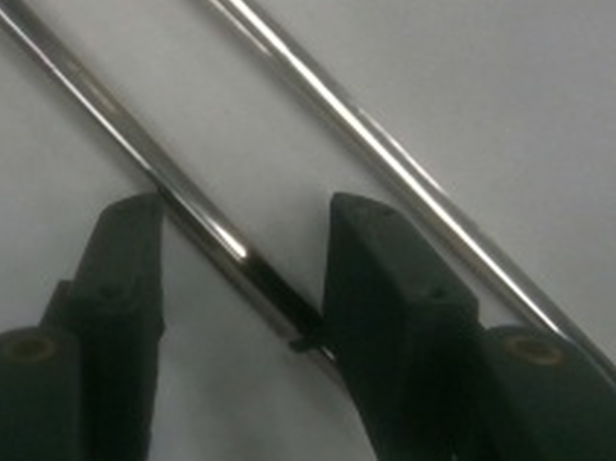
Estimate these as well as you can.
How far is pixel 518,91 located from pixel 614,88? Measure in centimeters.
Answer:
About 1.8 cm.
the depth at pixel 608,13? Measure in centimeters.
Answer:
About 12.3 cm.
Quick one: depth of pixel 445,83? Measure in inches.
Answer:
About 4.6 in.
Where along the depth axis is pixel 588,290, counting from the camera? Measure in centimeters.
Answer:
About 12.7 cm.
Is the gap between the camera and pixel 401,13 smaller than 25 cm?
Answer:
Yes.
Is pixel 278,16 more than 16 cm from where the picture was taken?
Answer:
No.
